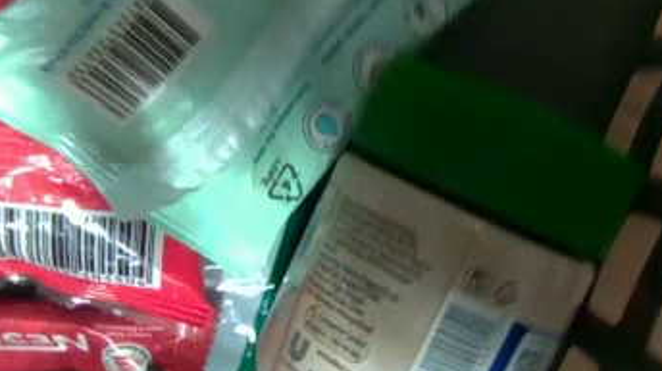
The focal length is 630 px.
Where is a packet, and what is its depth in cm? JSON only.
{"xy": [183, 56], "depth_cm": 13.4}
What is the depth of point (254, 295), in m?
0.166
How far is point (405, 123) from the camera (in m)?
0.133
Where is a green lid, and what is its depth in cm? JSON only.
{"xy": [453, 133], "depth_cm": 13.0}
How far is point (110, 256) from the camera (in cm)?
15.3
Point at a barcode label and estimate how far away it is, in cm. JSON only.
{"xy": [93, 247], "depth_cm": 15.2}
